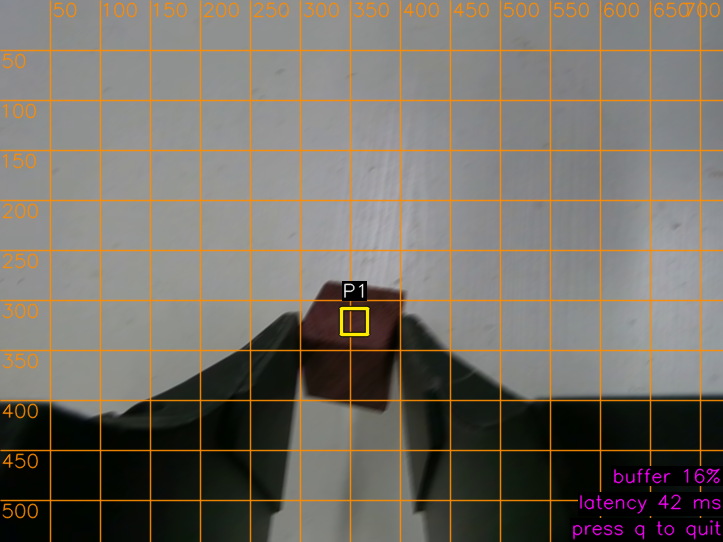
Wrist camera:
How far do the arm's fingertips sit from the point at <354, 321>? 10 mm
